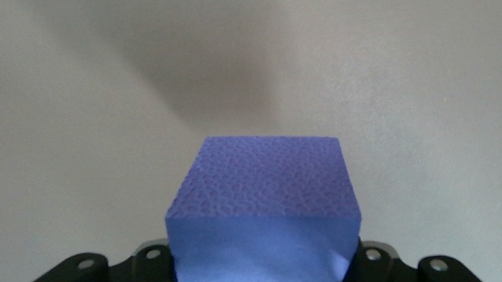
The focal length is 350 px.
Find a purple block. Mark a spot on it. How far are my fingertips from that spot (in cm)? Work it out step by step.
Where the fingertips would meet: at (271, 234), depth: about 16.4 cm
Purple block: at (263, 219), depth: about 11.0 cm
Forward = object depth - fingertip depth = 11.0 - 16.4 = -5.4 cm
Right of the fingertips: about 0.1 cm
Down from the fingertips: about -2.5 cm
Straight-line distance = sqrt(forward^2 + right^2 + down^2) = sqrt((-5.4)^2 + 0.1^2 + (-2.5)^2) = 6.0 cm
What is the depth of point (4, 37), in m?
0.22
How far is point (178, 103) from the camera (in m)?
0.24
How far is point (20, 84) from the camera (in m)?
0.23
